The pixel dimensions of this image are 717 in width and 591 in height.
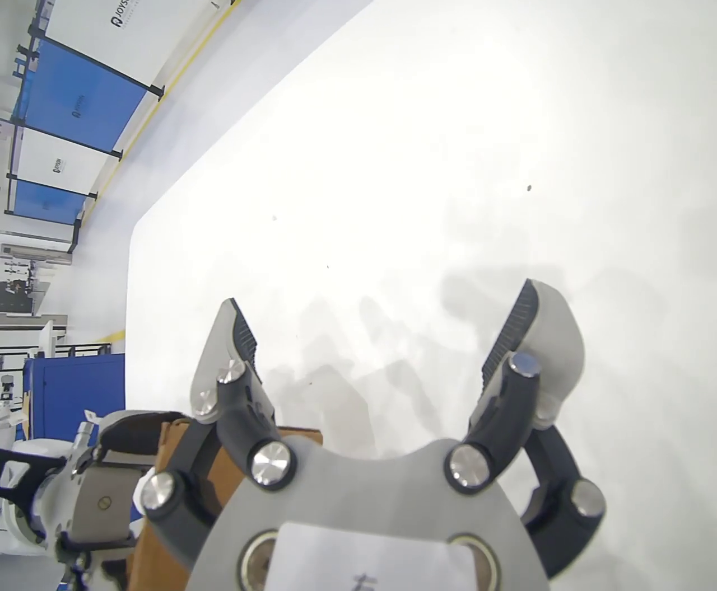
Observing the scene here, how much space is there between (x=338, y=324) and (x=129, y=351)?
0.589 m

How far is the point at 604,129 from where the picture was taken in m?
0.149

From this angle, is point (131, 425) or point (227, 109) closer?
point (131, 425)

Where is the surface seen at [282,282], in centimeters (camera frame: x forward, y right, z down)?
(28.7, -9.1, -0.2)

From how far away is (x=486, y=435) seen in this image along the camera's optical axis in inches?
2.42

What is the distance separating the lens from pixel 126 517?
6.58 inches

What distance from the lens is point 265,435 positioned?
0.211 ft

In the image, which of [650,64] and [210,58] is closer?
[650,64]

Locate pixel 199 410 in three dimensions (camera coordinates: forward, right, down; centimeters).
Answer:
(7.4, -4.9, 3.6)

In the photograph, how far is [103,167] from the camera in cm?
363.0

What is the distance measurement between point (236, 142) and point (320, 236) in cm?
24.2

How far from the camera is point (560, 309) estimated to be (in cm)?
7.9

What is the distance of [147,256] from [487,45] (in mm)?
665

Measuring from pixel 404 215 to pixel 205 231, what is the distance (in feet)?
1.104

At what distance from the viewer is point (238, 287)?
13.16 inches

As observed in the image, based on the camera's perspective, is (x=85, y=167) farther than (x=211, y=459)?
Yes

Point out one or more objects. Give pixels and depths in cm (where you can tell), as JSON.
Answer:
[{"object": "white counter", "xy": [391, 141], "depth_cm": 22.8}, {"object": "brown carton", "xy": [148, 561]}]

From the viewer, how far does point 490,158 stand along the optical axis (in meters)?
0.182
